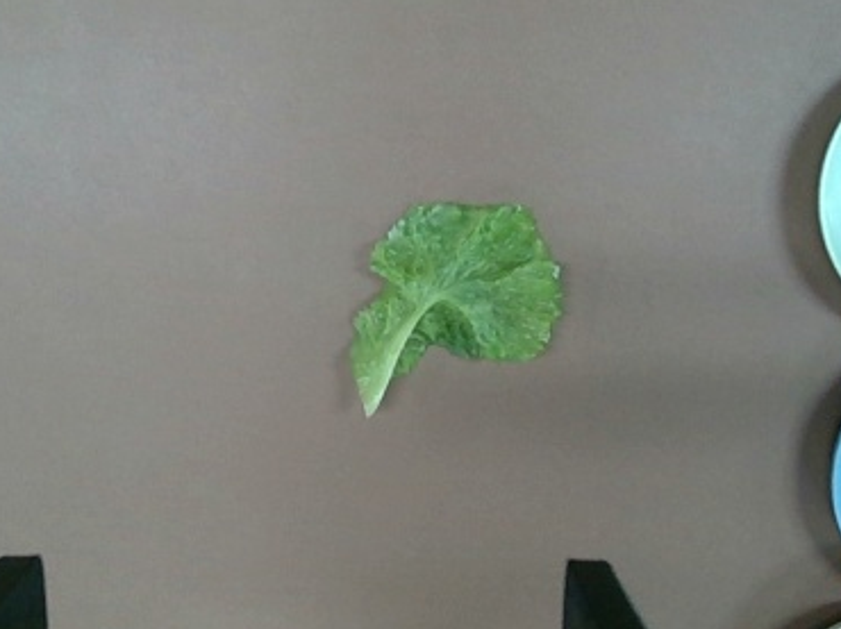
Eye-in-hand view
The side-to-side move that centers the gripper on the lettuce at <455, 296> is 7 cm right.
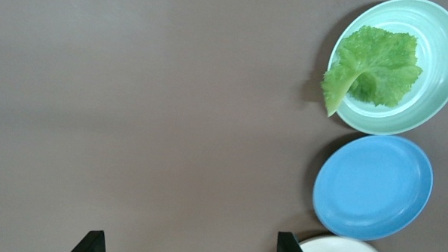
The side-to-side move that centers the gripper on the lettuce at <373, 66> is 25 cm right.
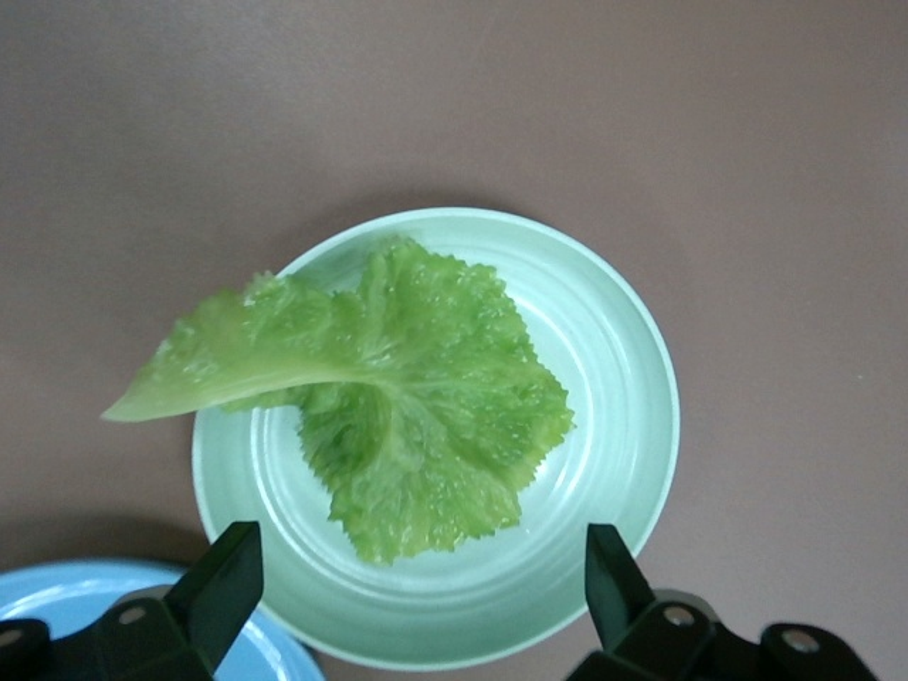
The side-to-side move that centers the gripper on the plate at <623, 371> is 8 cm right.
